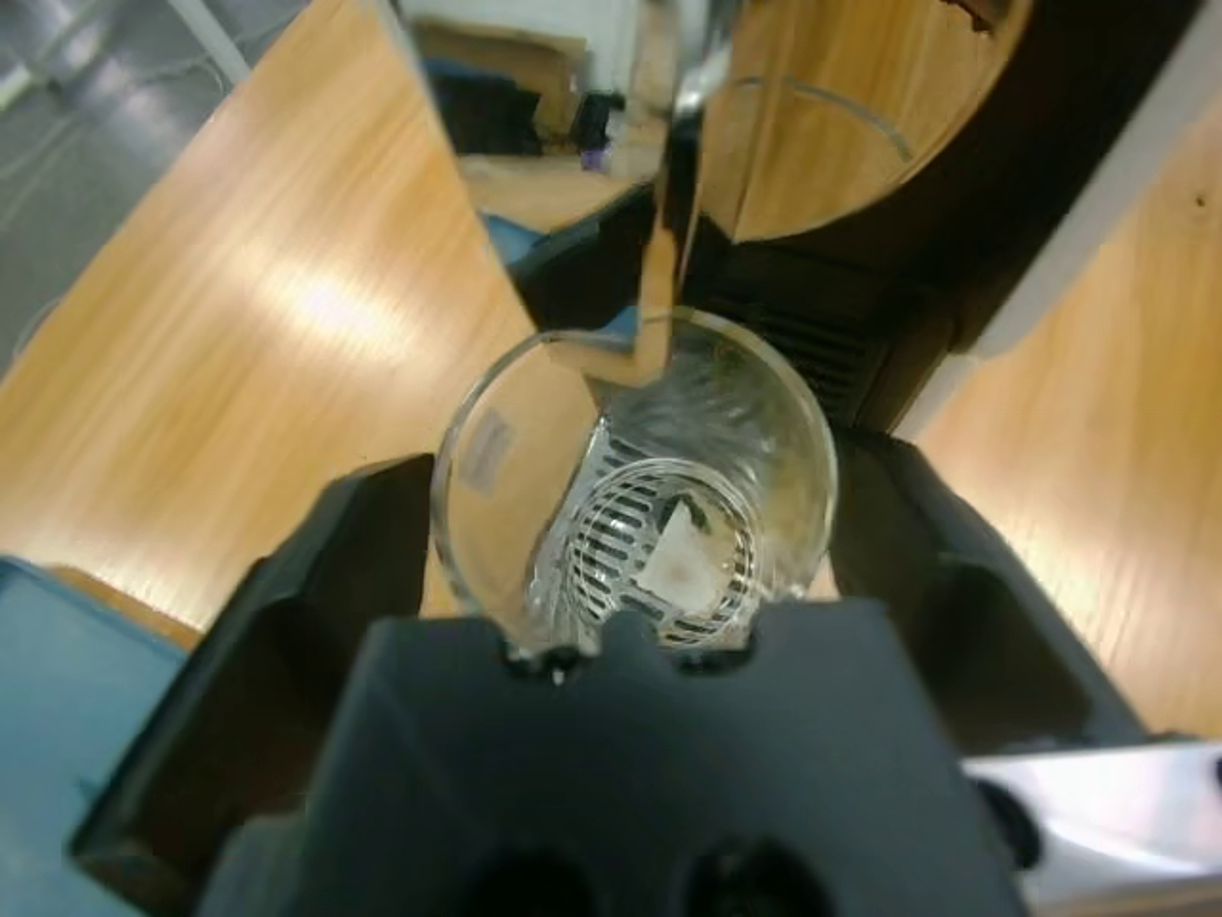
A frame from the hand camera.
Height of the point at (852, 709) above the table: 148 mm.
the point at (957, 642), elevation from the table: 115 mm.
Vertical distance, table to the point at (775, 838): 154 mm.
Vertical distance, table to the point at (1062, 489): 0 mm.
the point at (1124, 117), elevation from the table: 158 mm.
